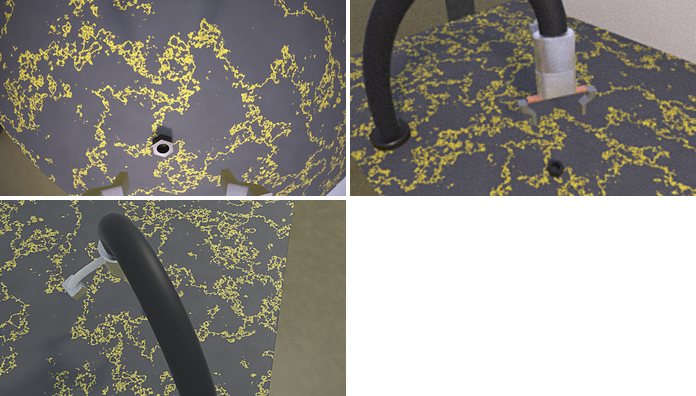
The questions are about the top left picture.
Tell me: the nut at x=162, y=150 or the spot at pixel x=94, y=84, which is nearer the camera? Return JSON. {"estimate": "spot at pixel x=94, y=84"}
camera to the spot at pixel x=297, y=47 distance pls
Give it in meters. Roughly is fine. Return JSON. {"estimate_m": 0.24}
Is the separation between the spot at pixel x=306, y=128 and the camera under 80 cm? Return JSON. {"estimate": true}
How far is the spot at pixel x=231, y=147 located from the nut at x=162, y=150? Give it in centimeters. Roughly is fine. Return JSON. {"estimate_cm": 13}
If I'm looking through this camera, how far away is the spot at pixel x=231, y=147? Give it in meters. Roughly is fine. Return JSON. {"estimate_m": 0.30}
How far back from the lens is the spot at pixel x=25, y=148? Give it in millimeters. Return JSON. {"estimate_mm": 268}
